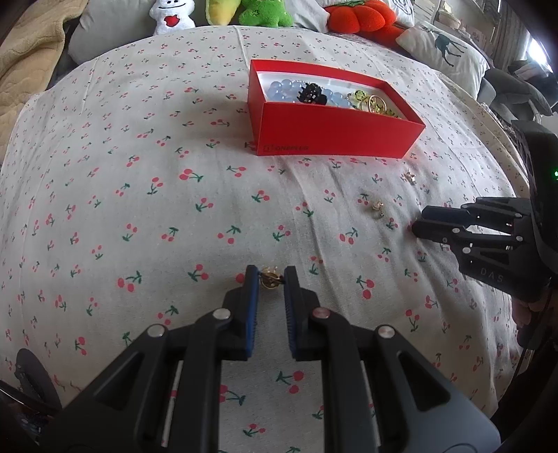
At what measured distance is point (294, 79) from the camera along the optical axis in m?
0.19

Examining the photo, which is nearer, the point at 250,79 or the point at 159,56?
the point at 250,79

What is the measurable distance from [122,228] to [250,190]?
9.9cm

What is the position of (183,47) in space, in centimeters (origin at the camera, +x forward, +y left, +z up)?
(26.6, 15.2, 30.5)

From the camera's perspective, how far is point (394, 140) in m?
0.19

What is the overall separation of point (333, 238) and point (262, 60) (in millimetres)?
186

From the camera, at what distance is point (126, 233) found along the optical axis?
0.13m

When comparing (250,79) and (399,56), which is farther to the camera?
(399,56)

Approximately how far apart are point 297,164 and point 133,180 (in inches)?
5.46

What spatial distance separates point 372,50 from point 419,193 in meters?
0.51

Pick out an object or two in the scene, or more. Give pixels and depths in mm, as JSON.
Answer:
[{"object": "red box", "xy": [331, 132], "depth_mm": 170}, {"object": "small gold earring", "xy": [270, 279], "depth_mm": 124}]

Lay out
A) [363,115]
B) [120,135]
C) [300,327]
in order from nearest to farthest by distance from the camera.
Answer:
[300,327]
[363,115]
[120,135]

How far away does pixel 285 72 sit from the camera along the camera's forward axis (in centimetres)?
19.1

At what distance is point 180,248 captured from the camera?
0.13m

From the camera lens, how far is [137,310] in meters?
0.10

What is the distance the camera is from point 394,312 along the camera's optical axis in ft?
0.39

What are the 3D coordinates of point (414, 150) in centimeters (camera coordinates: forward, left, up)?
(22.3, -18.9, 9.1)

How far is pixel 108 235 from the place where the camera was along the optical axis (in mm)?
125
